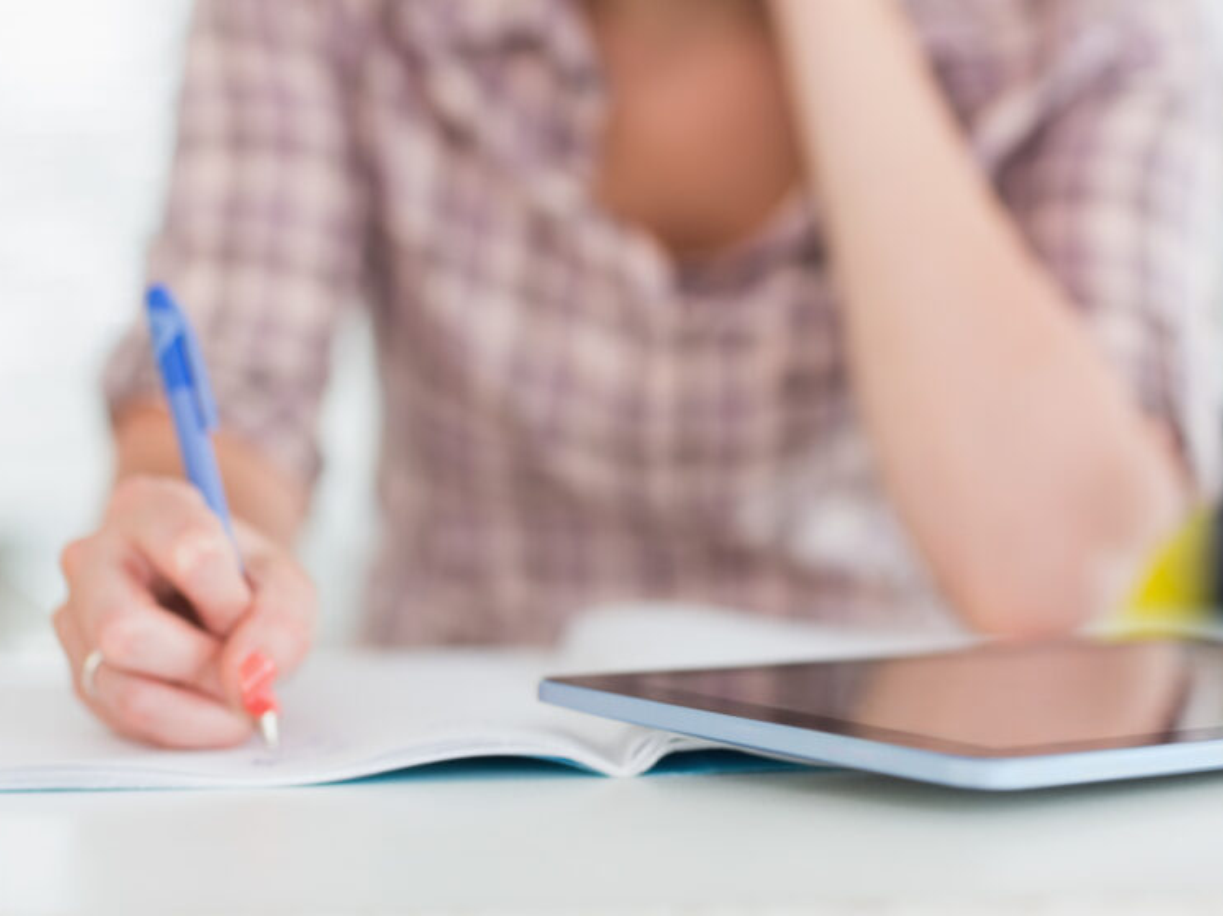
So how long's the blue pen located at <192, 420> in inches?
5.3 in
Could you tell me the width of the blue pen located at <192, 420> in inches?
0.5 in
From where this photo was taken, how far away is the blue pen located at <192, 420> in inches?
23.6 in
